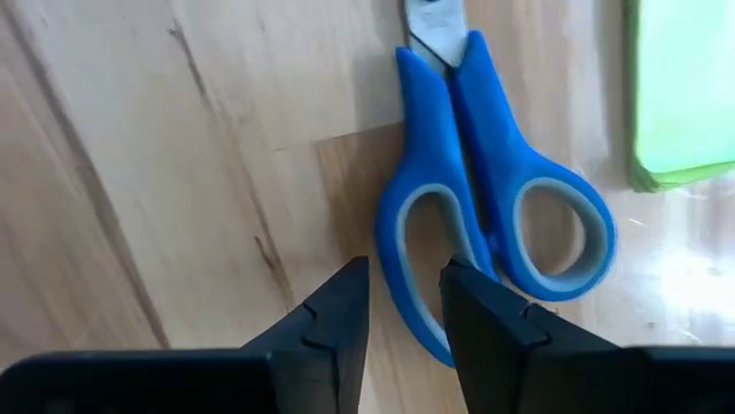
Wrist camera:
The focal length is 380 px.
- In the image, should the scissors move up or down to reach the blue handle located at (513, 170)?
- Down
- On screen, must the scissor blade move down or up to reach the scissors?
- Down
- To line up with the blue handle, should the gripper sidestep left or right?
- Right
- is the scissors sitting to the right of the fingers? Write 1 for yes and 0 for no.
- 1
